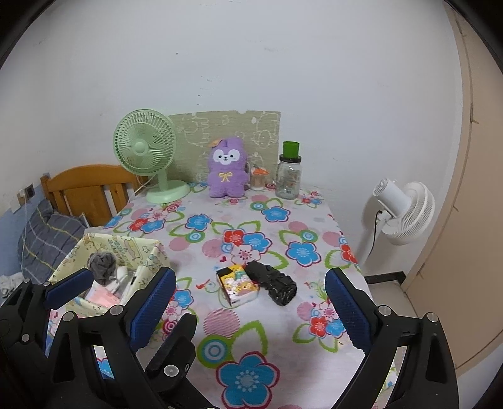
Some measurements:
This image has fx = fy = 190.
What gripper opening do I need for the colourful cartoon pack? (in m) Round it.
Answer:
Approximately 0.05 meters.
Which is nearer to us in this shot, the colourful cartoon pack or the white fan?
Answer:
The colourful cartoon pack.
